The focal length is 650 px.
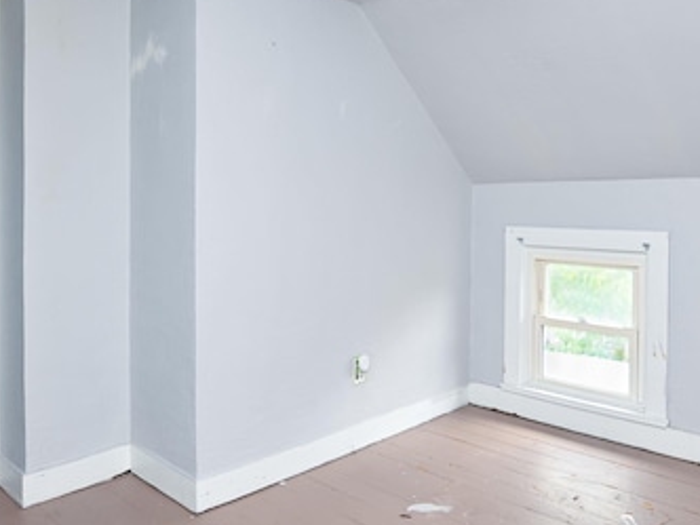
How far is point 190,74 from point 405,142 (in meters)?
1.26

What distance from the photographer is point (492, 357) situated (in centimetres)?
383

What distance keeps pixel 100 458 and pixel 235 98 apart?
1655 mm

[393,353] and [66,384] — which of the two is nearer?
[66,384]

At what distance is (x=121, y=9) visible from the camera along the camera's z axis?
288 centimetres

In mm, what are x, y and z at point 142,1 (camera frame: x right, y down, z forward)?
(-893, -1141, 2813)

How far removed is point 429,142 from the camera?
11.6ft

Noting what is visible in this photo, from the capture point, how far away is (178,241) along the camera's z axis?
2686 mm

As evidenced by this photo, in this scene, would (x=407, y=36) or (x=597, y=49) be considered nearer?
(x=597, y=49)

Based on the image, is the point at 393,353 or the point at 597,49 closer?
the point at 597,49

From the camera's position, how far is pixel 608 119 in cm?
286

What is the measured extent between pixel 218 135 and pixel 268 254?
0.55 meters

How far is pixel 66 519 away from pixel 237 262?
1.15m

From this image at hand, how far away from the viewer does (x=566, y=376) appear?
11.7 ft

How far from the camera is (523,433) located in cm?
342

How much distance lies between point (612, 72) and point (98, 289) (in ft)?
7.89

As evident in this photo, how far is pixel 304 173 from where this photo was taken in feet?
9.63

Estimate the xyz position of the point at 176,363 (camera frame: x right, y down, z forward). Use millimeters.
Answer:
(-693, 398, 2747)

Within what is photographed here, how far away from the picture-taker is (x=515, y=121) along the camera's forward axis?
3190mm

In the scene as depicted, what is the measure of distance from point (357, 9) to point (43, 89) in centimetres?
144

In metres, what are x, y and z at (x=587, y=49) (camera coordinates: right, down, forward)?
(1.00, -0.90, 2.60)
